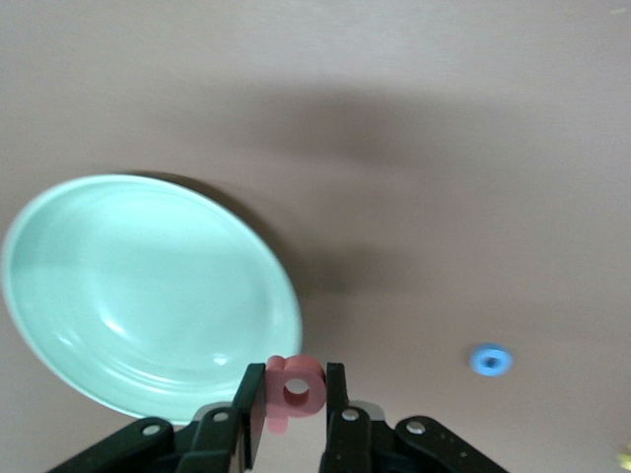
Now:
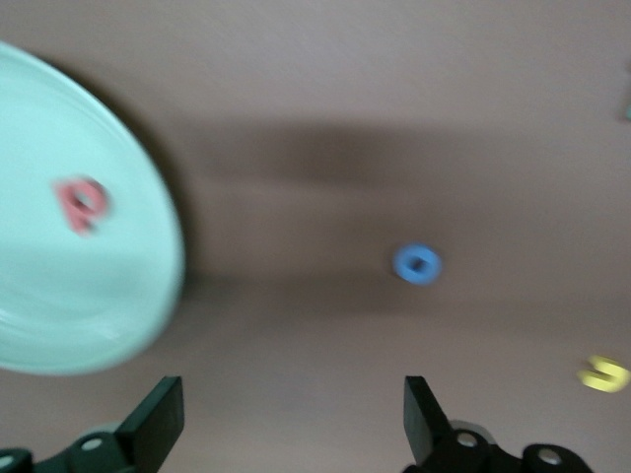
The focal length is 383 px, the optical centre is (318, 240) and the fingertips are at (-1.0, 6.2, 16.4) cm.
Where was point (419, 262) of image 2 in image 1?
[492, 360]
